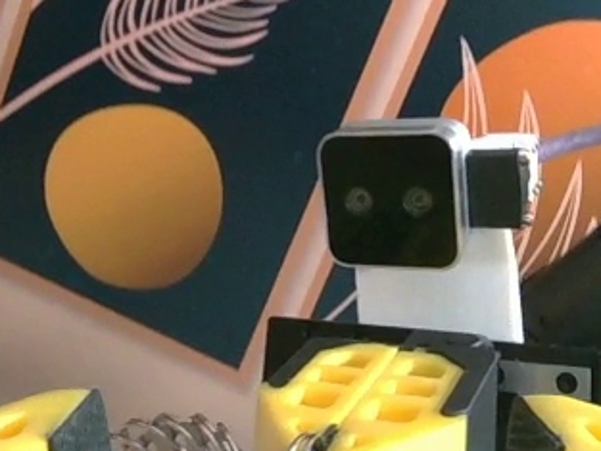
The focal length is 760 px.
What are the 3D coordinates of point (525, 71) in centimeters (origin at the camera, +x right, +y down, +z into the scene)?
(18.8, -12.9, 62.6)

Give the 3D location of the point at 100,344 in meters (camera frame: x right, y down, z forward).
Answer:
(-0.195, 0.115, 0.753)

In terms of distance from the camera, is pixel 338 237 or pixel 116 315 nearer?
pixel 338 237

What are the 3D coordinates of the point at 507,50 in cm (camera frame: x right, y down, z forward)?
(17.3, -14.6, 62.4)

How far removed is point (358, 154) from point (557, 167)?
461 mm

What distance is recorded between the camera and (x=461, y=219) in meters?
0.222

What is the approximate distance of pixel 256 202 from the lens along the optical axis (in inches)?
27.39

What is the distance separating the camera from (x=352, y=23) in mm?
641

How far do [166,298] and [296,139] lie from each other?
201 mm

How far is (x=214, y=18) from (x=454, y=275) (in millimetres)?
488

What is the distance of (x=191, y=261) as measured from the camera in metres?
0.720

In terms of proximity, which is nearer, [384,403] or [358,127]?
[384,403]

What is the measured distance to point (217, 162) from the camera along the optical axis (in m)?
0.693

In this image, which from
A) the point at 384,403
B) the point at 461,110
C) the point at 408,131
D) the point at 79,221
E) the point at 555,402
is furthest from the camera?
the point at 79,221

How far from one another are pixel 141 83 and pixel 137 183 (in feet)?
0.308

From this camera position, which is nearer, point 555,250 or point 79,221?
point 555,250

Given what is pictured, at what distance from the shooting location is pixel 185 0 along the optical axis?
0.662 metres

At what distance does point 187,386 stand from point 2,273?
0.215 metres

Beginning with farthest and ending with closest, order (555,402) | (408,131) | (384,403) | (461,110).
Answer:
1. (461,110)
2. (408,131)
3. (384,403)
4. (555,402)

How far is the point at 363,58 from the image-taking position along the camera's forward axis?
2.122ft

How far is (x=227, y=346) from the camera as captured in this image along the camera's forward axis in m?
0.733

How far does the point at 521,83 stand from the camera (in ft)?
2.063

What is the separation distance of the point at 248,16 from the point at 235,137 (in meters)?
0.109
